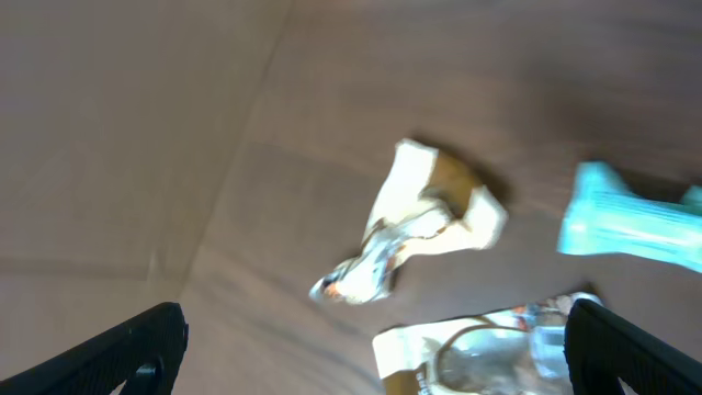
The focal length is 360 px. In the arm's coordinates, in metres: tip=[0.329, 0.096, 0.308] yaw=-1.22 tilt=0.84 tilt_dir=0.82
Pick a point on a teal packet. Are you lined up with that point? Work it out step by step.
Teal packet: at (615, 223)
Where the gripper would land if lowered straight down: (489, 303)
Gap right in the image ≈ 0.113 m
Gap up in the image ≈ 0.067 m
Image right, in the arm's axes = (cos(yaw), sin(yaw)) = (cos(-1.22), sin(-1.22)) = (0.344, -0.939)
Image up, in the arm's axes = (-sin(yaw), cos(yaw)) = (0.939, 0.344)
Move = gap right × image right + gap up × image up = 0.113 × (0.344, -0.939) + 0.067 × (0.939, 0.344) = (0.102, -0.083) m
Target = tip + move = (0.329, 0.096) + (0.102, -0.083) = (0.431, 0.013) m
Distance to move = √(0.102² + (-0.083)²) = 0.132 m
Lined up (within 0.02 m)? 0.132 ≥ 0.02, so no
